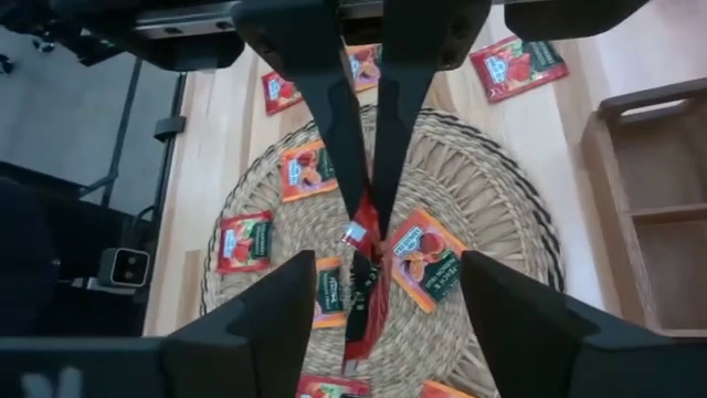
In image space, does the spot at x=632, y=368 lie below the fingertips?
yes
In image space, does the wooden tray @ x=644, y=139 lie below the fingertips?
no
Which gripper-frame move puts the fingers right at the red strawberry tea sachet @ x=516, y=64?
151 millimeters to the right, 58 millimeters up and 285 millimeters forward
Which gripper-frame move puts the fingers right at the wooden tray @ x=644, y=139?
224 millimeters to the right, 1 millimeter up and 190 millimeters forward
